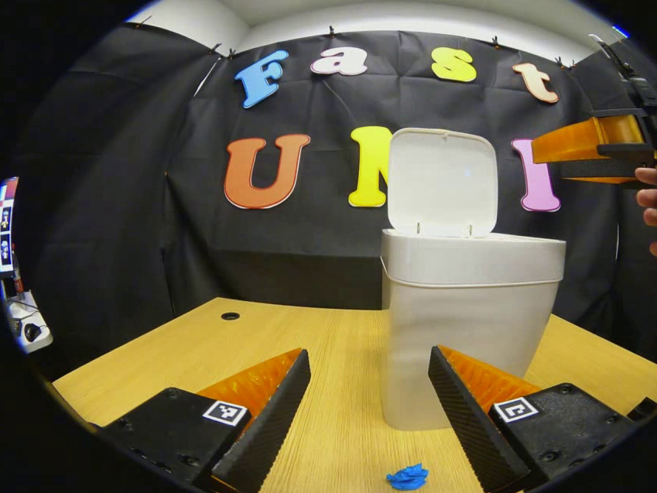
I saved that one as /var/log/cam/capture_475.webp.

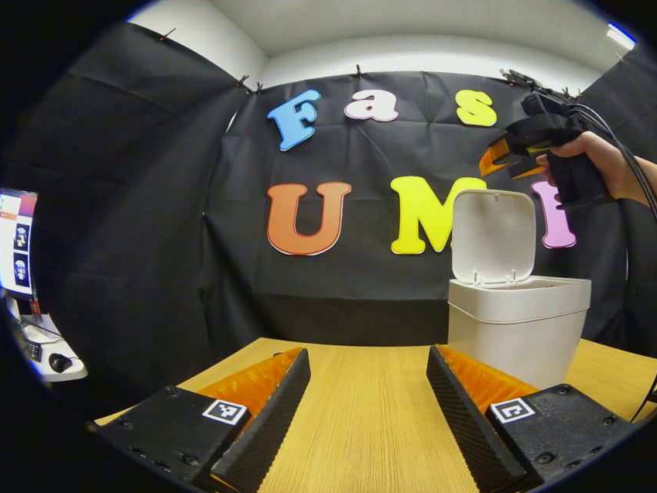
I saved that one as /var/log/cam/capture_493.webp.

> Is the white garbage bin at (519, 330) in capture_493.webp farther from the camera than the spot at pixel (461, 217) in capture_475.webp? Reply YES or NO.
NO.
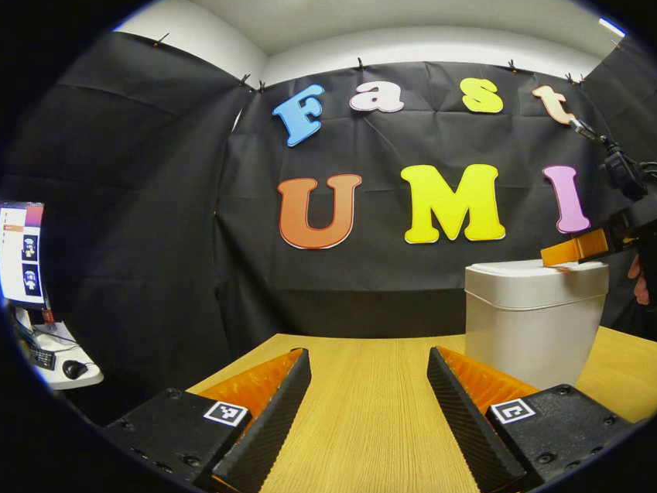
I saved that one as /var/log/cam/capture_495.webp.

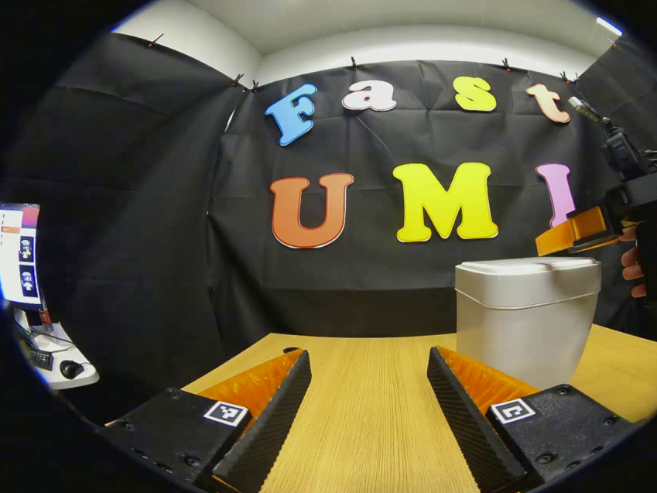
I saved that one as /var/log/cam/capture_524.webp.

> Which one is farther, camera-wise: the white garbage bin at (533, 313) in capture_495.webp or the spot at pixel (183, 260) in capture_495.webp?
spot at pixel (183, 260) in capture_495.webp
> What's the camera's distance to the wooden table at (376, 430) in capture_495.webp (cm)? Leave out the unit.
27.6
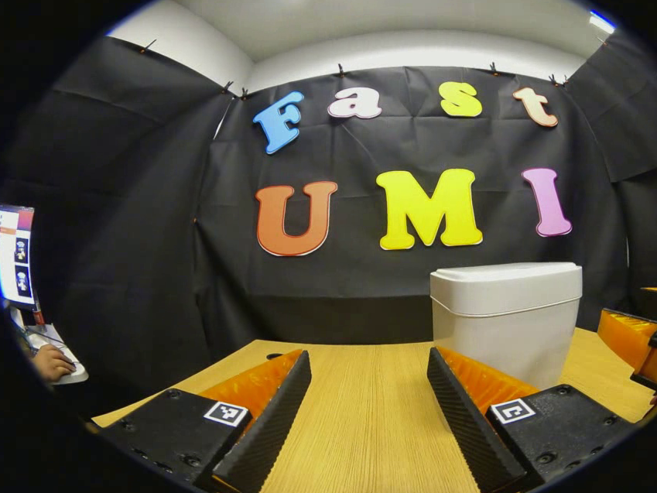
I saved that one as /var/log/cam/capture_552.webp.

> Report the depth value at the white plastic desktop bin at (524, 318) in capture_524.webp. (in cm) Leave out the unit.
19.6
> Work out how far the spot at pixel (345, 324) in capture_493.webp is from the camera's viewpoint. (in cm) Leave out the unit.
75.4
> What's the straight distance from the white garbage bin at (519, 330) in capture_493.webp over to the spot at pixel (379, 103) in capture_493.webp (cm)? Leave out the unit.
101.9
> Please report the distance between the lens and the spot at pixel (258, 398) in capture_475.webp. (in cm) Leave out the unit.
8.9
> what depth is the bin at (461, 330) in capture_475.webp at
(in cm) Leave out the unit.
18.2
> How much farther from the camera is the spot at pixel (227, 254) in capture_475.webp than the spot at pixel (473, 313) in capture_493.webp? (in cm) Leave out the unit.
52.4
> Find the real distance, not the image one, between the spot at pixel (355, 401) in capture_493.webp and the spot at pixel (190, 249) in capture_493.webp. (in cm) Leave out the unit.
73.1
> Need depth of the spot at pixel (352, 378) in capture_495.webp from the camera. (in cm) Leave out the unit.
46.6
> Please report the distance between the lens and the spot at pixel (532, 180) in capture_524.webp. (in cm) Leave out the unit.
61.7
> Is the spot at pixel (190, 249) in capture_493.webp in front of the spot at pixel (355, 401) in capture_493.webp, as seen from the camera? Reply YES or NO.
NO.
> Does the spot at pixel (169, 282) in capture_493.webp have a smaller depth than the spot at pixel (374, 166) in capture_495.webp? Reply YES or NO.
YES.
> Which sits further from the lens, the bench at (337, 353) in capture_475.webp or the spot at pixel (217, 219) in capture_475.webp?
spot at pixel (217, 219) in capture_475.webp
